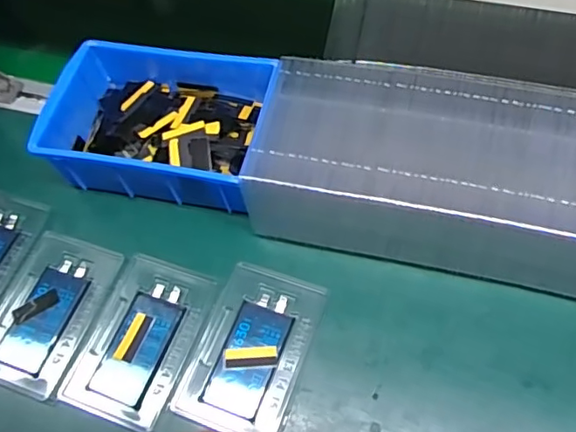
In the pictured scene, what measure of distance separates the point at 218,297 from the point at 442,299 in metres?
0.184

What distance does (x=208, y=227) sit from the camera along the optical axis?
1.584 ft

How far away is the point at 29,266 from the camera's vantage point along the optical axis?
47.4 cm

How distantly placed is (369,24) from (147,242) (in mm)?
266

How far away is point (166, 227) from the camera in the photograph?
0.485 metres

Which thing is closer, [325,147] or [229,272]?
[325,147]

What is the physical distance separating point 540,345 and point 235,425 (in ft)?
0.790

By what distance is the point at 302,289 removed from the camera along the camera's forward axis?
443 millimetres

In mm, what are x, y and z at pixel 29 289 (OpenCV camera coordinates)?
(-218, 62, 463)

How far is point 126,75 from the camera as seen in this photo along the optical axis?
22.19 inches

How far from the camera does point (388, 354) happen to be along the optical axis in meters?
0.415

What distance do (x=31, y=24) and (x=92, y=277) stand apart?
1.243 feet

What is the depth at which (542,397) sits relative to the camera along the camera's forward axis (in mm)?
390

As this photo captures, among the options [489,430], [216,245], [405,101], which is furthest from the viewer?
[216,245]

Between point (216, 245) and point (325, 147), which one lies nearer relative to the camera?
point (325, 147)

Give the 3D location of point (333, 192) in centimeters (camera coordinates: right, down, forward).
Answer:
(3.3, -1.7, 39.1)

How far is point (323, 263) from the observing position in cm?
45.6

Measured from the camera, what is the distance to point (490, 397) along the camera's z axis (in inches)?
15.50

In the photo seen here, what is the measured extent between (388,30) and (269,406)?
1.067 ft

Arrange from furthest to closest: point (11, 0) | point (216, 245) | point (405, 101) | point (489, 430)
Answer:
point (11, 0) → point (216, 245) → point (405, 101) → point (489, 430)

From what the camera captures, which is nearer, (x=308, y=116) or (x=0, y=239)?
(x=308, y=116)

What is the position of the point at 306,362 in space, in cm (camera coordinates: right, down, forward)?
(1.5, 11.3, 41.3)

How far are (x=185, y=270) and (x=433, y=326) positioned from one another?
0.210 metres
